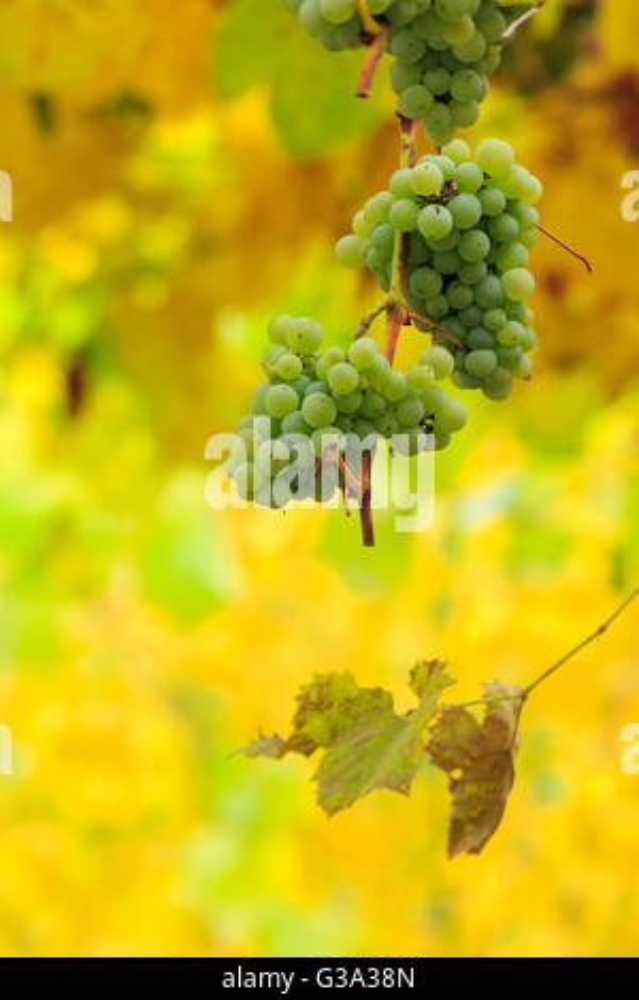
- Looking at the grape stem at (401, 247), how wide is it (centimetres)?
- 0.5cm
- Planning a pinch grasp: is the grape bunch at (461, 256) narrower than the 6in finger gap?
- Yep
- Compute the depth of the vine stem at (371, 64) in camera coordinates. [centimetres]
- 70.9cm
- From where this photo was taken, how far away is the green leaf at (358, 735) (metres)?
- 0.852m
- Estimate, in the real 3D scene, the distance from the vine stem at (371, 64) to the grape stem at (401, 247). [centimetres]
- 8.6cm
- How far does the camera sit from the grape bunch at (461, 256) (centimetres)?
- 77.1cm
